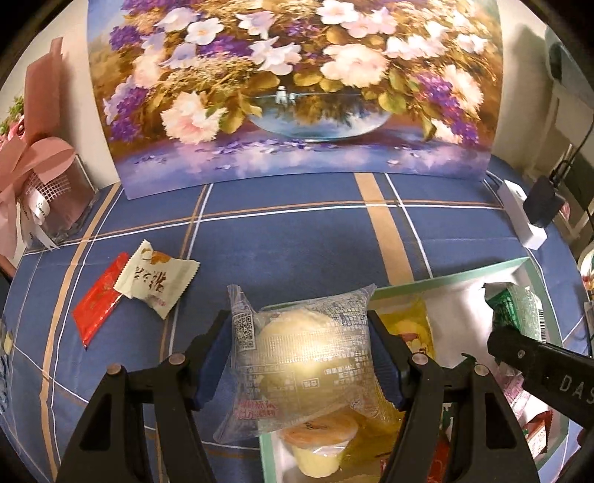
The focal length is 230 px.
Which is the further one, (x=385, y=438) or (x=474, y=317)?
(x=474, y=317)

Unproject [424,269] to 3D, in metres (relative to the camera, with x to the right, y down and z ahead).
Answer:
(0.122, 0.013, 0.191)

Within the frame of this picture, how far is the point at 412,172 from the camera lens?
275 millimetres

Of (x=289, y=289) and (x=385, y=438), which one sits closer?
(x=385, y=438)

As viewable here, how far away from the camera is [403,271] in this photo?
0.629ft

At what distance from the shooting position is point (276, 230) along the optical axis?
0.228m

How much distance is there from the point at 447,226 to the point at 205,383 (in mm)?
269

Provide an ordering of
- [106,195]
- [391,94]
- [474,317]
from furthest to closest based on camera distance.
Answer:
1. [106,195]
2. [391,94]
3. [474,317]

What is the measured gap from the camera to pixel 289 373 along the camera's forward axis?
0.091 m

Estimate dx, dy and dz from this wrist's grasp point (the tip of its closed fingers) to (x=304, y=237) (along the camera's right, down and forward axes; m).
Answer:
(0.009, -0.052, 0.091)

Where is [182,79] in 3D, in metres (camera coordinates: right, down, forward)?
(-0.133, -0.205, 0.182)

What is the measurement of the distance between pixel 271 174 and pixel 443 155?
0.244 metres

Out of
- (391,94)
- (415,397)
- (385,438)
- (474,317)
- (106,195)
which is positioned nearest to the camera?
(415,397)

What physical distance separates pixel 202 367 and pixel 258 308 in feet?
0.371

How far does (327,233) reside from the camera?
0.729 ft

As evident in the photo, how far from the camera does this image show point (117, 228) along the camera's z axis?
10.07 inches

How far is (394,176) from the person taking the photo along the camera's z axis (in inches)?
10.78

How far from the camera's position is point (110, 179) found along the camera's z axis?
0.330 m

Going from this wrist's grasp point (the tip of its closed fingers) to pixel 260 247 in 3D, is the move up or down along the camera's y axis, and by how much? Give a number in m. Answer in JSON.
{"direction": "up", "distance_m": 0.042}

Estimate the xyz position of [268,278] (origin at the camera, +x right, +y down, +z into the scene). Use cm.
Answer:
(-2.4, 2.0, 19.7)

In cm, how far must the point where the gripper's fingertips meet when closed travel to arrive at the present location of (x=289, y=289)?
6.0

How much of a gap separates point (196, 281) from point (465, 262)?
272 millimetres

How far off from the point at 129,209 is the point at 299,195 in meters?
0.263

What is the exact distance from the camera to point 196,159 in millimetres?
260

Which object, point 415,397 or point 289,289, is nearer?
point 415,397

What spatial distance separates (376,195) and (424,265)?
0.337 ft

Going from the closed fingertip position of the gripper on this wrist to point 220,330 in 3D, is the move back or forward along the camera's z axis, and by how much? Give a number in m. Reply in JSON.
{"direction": "back", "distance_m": 0.042}
